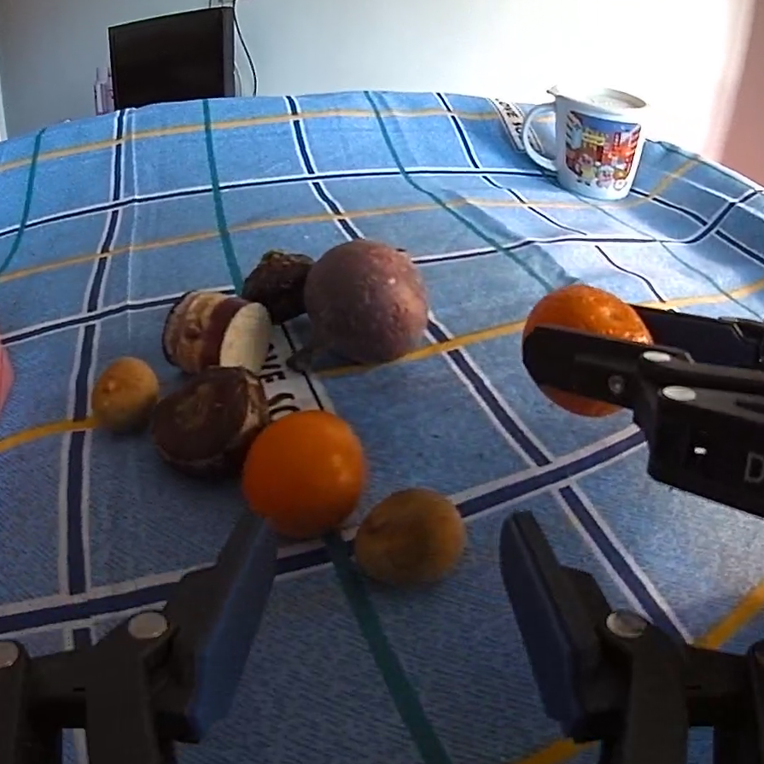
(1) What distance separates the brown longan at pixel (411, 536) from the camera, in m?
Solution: About 0.126 m
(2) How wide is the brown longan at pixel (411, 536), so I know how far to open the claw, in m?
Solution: About 0.029 m
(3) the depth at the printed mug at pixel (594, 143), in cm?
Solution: About 39.7 cm
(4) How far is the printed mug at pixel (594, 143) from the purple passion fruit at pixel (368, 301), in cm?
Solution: About 34.2 cm
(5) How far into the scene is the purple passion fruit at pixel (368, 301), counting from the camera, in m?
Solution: About 0.184 m
